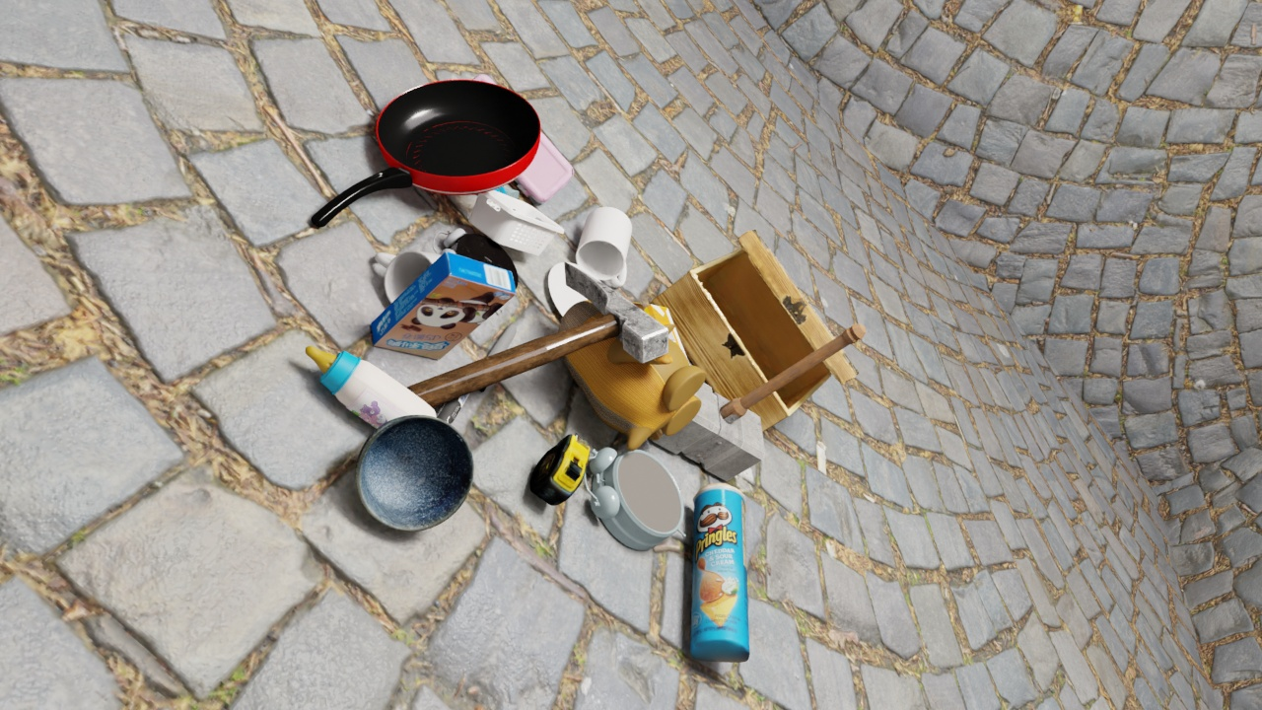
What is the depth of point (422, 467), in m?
0.861
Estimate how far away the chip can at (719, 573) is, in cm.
114.7
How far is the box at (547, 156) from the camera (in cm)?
135.4
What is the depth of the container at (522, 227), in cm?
121.6
